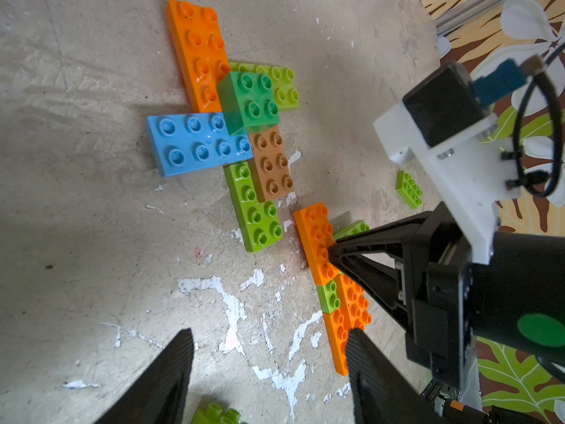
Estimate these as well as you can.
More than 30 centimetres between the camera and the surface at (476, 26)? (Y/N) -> Y
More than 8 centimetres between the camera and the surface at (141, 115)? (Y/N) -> Y
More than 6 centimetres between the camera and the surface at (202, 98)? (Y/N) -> Y
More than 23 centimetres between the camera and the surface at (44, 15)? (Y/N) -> N
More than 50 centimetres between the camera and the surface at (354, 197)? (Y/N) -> N
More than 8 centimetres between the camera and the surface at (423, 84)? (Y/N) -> Y
